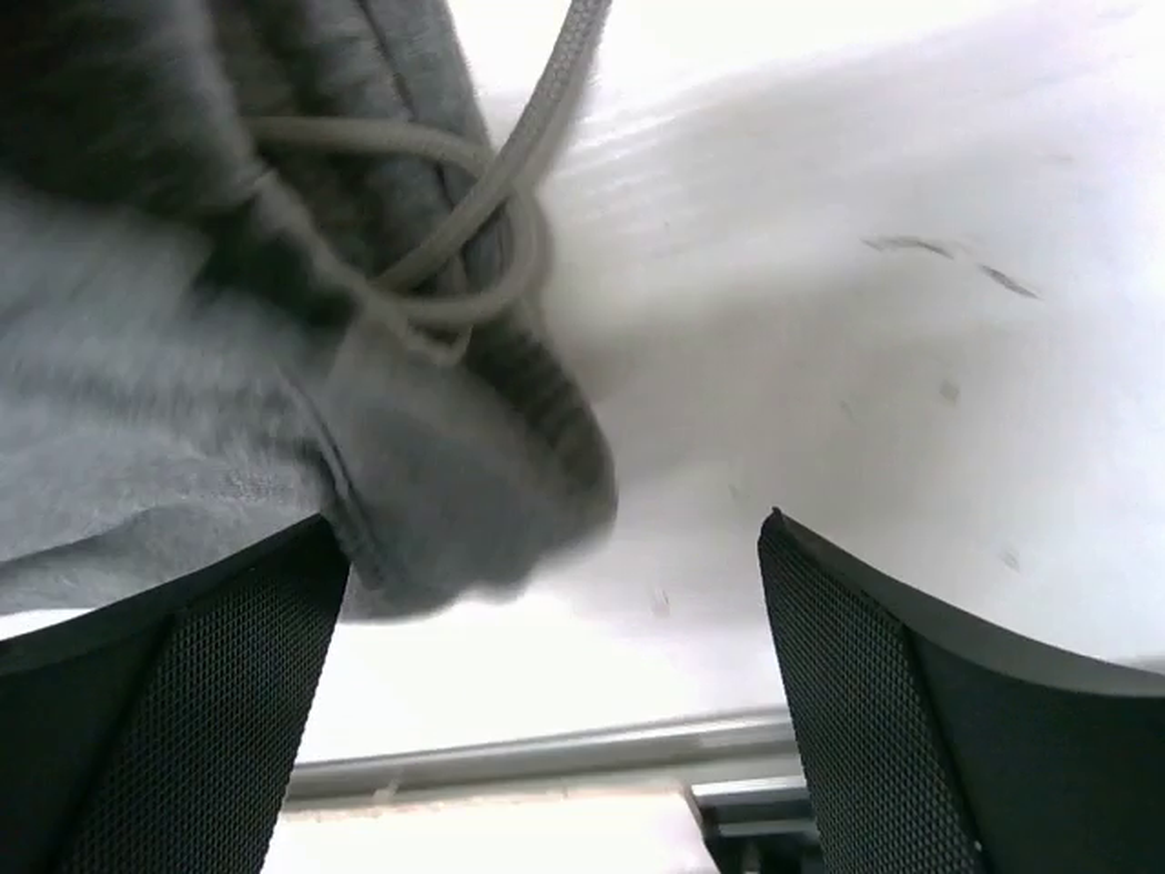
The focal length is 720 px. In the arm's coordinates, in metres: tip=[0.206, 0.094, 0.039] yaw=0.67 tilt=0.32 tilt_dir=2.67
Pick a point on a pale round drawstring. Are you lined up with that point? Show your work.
Pale round drawstring: at (455, 219)
Spot straight below the gripper: (569, 464)
Offset right in the picture: about -0.024 m
Offset up in the picture: about 0.055 m
Picture right, in the arm's axes = (cos(yaw), sin(yaw)) = (cos(0.67), sin(0.67)) = (0.784, 0.621)
Picture up, in the arm's axes = (-sin(yaw), cos(yaw)) = (-0.621, 0.784)
Move = offset right * picture right + offset up * picture up = -0.024 * (0.784, 0.621) + 0.055 * (-0.621, 0.784) = (-0.053, 0.028) m
Target = tip + move = (0.206, 0.094) + (-0.053, 0.028) = (0.153, 0.122) m
Distance to move = sqrt((-0.053)^2 + 0.028^2) = 0.060 m
Lined up (within 0.02 m)? 0.060 >= 0.02, so no
